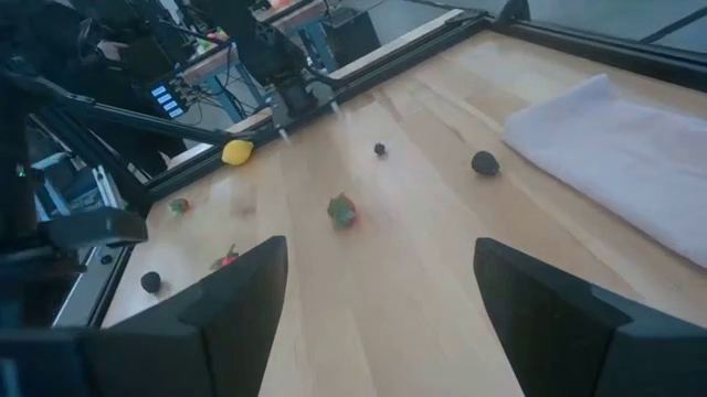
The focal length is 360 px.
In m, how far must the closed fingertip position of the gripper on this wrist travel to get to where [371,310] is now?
0.216

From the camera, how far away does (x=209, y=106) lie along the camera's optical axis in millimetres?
2046

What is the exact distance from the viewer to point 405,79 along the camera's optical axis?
0.651 metres

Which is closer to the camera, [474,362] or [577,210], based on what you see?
[474,362]

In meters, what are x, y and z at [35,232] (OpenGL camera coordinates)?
(-0.204, -0.021, -0.229)

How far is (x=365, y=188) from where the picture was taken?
0.451 meters

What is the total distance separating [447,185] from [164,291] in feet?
1.241

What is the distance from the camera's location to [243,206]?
1.780ft

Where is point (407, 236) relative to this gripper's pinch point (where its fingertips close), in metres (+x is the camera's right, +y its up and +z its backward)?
(0.045, -0.019, -0.250)

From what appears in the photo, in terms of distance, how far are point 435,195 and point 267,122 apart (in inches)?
17.08

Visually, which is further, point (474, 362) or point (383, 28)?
point (383, 28)

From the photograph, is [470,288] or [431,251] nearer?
[470,288]

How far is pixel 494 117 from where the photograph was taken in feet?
1.476

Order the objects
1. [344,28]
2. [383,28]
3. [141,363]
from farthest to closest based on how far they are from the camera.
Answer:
[383,28] > [344,28] > [141,363]

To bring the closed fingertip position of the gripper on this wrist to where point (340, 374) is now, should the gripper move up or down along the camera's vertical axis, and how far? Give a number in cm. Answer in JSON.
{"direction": "down", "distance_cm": 11.8}

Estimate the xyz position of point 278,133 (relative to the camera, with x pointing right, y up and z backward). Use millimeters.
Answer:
(-139, 125, -688)

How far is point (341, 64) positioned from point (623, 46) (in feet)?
7.161

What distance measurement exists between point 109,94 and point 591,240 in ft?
6.452

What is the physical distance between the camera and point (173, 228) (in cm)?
58.5

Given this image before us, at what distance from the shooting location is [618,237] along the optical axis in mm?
268

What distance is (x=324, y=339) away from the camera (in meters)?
0.308

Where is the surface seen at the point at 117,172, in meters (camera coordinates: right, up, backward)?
(-0.416, 0.047, -0.634)

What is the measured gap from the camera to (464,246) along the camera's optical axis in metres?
0.321

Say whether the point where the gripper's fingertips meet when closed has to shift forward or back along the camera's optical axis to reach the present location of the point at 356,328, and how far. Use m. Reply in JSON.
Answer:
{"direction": "forward", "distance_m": 0.195}

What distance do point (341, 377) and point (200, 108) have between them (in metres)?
2.035

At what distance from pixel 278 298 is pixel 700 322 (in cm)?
25.6

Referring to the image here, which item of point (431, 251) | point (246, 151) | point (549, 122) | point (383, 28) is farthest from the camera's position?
point (383, 28)
